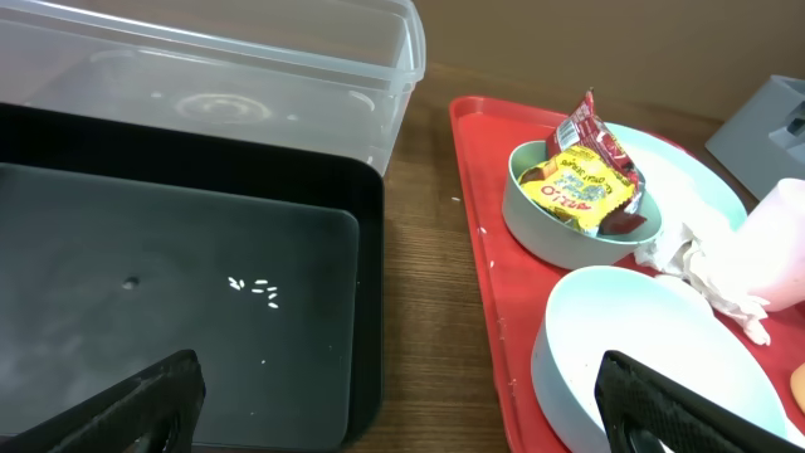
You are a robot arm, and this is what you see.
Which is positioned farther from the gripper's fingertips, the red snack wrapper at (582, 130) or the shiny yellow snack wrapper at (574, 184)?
red snack wrapper
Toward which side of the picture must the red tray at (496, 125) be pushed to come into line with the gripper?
left
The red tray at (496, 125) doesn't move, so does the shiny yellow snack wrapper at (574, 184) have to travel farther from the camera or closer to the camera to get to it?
farther
